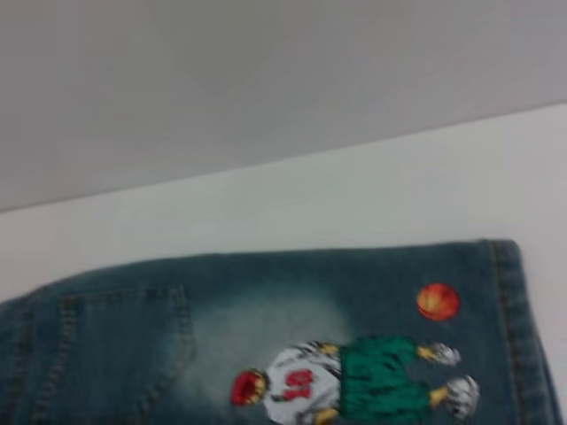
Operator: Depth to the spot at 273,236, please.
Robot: 0.48 m
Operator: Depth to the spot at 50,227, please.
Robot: 0.62 m
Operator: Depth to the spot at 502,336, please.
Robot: 0.33 m
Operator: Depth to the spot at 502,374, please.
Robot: 0.32 m
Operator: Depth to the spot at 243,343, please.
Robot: 0.40 m
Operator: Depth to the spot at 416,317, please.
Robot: 0.36 m
